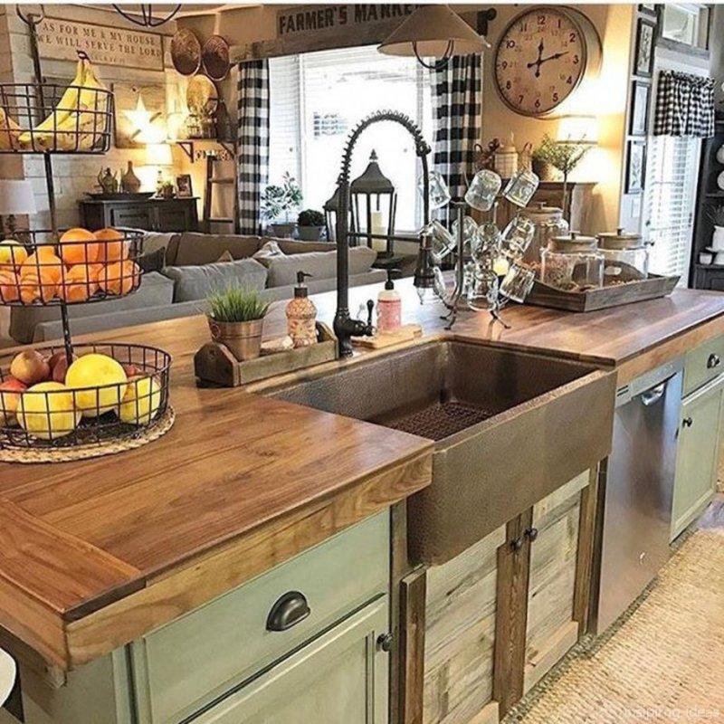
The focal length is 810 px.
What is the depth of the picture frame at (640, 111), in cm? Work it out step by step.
Endpoints: (642, 81), (637, 136)
True size ~ 38.6 cm
Size in the image = sqrt((642 - 637)**2 + (136 - 81)**2) = 55 px
Depth = focal length * true size / size in the image = 810 * 38.6 / 55 = 568.5 cm
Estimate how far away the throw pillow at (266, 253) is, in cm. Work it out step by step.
Endpoints: (252, 257), (281, 248)
True size ~ 19.8 cm
Size in the image = sqrt((281 - 252)**2 + (257 - 248)**2) = 30 px
Depth = focal length * true size / size in the image = 810 * 19.8 / 30 = 534.6 cm
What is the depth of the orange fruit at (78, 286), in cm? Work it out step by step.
Endpoints: (80, 264), (80, 302)
True size ~ 6.4 cm
Size in the image = 302 - 264 = 38 px
Depth = focal length * true size / size in the image = 810 * 6.4 / 38 = 136.4 cm
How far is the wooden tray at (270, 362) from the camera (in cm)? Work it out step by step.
Endpoints: (194, 369), (336, 344)
True size ~ 32.0 cm
Size in the image = sqrt((336 - 194)**2 + (369 - 344)**2) = 144 px
Depth = focal length * true size / size in the image = 810 * 32.0 / 144 = 180.0 cm
